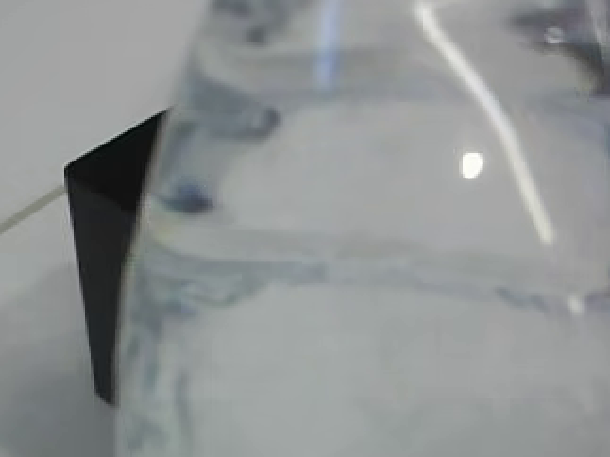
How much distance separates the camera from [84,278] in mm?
312

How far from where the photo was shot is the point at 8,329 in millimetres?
378

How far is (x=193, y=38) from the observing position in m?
0.550

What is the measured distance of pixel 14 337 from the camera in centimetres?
37.5

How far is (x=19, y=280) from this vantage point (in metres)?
0.399

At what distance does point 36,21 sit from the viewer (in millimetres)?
558

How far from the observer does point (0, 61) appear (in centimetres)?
52.4

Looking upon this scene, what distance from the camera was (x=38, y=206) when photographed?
43.5cm

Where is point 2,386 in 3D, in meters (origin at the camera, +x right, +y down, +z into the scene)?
(-0.108, 0.057, 0.357)

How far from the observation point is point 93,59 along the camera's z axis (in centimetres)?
53.2
